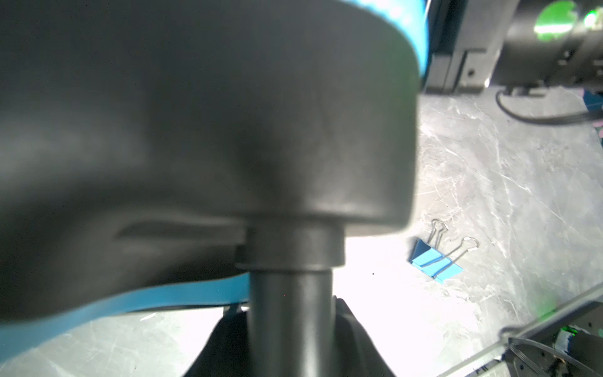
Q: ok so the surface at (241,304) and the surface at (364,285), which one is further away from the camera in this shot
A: The surface at (364,285).
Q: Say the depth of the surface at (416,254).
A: 267 millimetres.
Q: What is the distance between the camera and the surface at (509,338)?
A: 267 millimetres.
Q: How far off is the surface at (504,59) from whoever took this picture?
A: 111 millimetres.
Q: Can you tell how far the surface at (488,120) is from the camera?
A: 335 millimetres.
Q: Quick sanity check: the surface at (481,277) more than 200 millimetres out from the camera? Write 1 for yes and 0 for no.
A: 1
